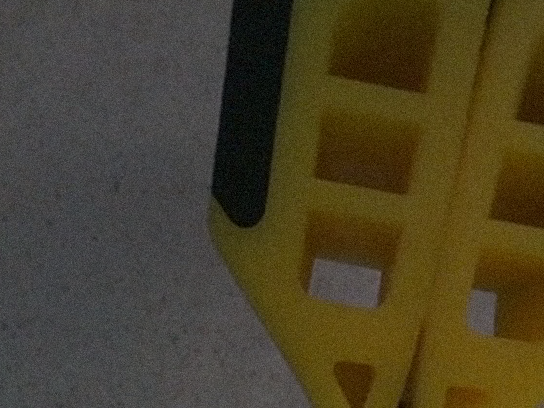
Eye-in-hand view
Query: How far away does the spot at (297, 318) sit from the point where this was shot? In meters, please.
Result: About 0.083 meters
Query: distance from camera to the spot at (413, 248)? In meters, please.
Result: About 0.080 meters
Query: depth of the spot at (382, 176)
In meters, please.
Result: About 0.091 meters
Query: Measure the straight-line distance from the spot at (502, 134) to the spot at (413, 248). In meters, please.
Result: About 0.015 meters
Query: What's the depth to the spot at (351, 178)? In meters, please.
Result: About 0.094 meters
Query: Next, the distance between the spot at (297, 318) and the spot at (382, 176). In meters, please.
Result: About 0.021 meters
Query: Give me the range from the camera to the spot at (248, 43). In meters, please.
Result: About 0.080 meters
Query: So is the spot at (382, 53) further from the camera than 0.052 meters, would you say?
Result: Yes
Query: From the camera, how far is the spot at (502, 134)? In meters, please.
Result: About 0.077 meters
